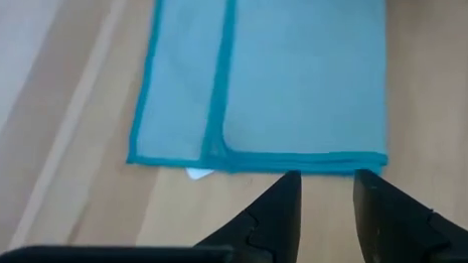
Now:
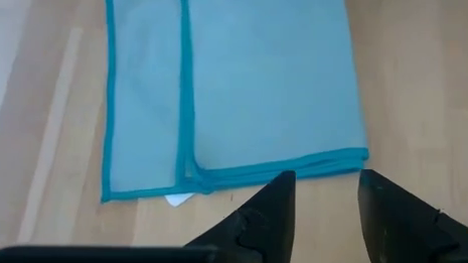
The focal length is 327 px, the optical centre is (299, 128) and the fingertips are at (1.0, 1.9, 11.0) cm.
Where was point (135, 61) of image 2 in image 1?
[176, 35]
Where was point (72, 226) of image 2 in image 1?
[92, 181]
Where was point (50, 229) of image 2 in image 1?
[69, 183]
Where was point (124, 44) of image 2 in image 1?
[169, 17]
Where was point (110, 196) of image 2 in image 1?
[134, 160]
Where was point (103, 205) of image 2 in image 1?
[127, 166]
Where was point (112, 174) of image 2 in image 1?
[139, 138]
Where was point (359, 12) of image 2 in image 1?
[397, 30]
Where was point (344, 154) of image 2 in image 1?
[365, 157]
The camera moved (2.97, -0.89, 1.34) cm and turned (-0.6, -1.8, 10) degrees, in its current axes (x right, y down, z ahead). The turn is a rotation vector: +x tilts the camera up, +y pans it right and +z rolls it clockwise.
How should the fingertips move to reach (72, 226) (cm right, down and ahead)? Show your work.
Same point in image 1: (92, 181)
Lens distortion: small
Without the rotation = (92, 181) rotated by (0.6, 1.8, -10) degrees = (118, 210)
Disparity in x = 118 − 72 = 46 px
Pixels from centre = 118 − 299 = -181 px
Depth = (focal length × move right − pixels from centre × move ahead) / disparity = (327 × 2.97 − (-181) × 1.34) / 46 = (971.19 − (-242.54)) / 46 = 1213.73 / 46 = 26.4 cm
Right of the camera ≈ -18.6 cm
Down from the camera ≈ 8.0 cm
Offset = (right, down, depth) − fingertips = (-18.6, 8.0, 26.4) − (1.0, 1.9, 11.0) = (-19.6, 6.1, 15.4) cm
Between the fingers? no
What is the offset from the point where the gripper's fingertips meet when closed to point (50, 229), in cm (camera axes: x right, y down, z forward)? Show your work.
Same point in image 1: (69, 183)
Lens distortion: small
Without the rotation = (69, 183) rotated by (0.6, 1.8, -10) degrees = (97, 216)
Disparity in x = 97 − 50 = 47 px
Pixels from centre = 97 − 299 = -202 px
Depth = (focal length × move right − pixels from centre × move ahead) / disparity = (327 × 2.97 − (-202) × 1.34) / 47 = (971.19 − (-270.68)) / 47 = 1241.87 / 47 = 26.4 cm
Right of the camera ≈ -20.4 cm
Down from the camera ≈ 8.2 cm
Offset = (right, down, depth) − fingertips = (-20.4, 8.2, 26.4) − (1.0, 1.9, 11.0) = (-21.4, 6.3, 15.4) cm
Between the fingers? no
